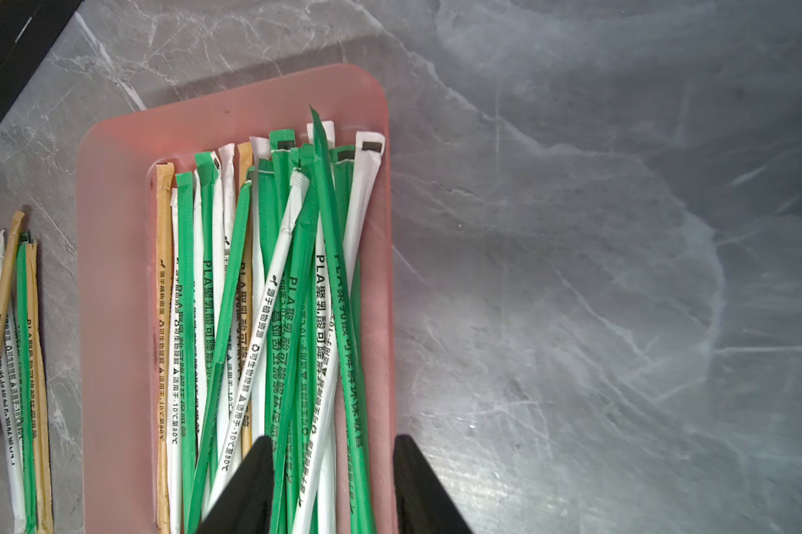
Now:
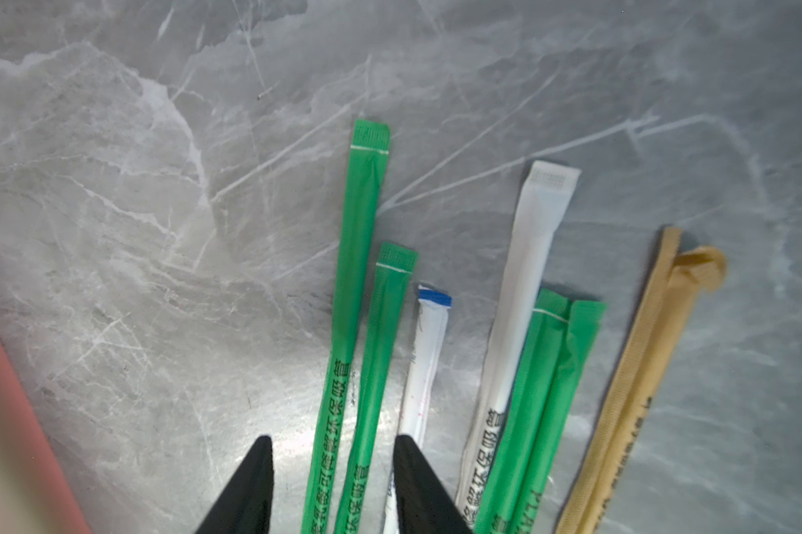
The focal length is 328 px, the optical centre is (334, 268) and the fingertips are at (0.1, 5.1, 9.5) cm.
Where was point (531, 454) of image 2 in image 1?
out of view
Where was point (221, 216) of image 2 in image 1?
[720, 370]
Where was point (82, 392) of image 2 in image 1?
[455, 441]
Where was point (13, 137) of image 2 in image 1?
[503, 203]
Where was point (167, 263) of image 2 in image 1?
[625, 381]
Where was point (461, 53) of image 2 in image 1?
out of view
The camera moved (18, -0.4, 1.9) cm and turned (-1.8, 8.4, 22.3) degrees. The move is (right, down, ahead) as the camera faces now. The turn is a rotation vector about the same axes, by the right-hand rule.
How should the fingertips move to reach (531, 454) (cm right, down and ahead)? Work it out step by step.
Match in image 1: out of view, so can't triangulate
Depth by eye ~ 12.0 cm
Right of the camera ~ 7.2 cm
Down from the camera ~ 6.4 cm
Offset = (right, down, depth) - fingertips = (7.2, 6.4, 12.0) - (0.1, 5.1, 9.5) = (7.1, 1.3, 2.5) cm
Between the fingers? no
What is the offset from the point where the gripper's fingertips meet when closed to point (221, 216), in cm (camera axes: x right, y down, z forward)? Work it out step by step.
Match in image 1: (720, 370)
Lens distortion: small
With the camera's turn undone = (720, 370) rotated by (1.8, -8.4, -22.3) degrees = (628, 222)
Disparity in x = 628 - 221 = 407 px
Pixels from centre = 628 - 334 = 294 px
Depth = (focal length * move right - pixels from centre * move ahead) / disparity = (328 * 18 - 294 * 1.9) / 407 = (5904 - 558.6) / 407 = 5345.4 / 407 = 13.1 cm
Right of the camera ~ -4.5 cm
Down from the camera ~ -1.9 cm
Offset = (right, down, depth) - fingertips = (-4.5, -1.9, 13.1) - (0.1, 5.1, 9.5) = (-4.6, -7.0, 3.6) cm
Between the fingers? no
